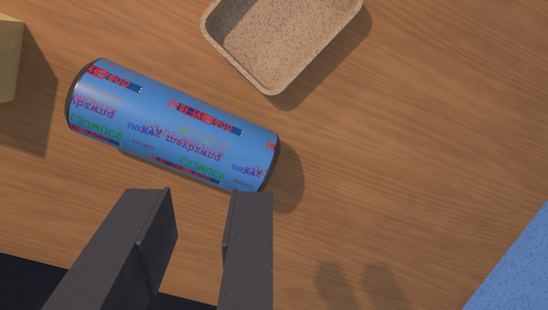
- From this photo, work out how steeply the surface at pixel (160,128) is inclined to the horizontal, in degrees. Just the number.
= 13
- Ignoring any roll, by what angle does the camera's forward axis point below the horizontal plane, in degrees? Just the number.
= 69
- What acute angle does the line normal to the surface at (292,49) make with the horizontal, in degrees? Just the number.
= 90
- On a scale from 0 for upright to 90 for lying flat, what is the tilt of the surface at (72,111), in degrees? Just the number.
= 80
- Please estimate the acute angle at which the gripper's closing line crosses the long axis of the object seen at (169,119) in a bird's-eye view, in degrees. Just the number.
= 24
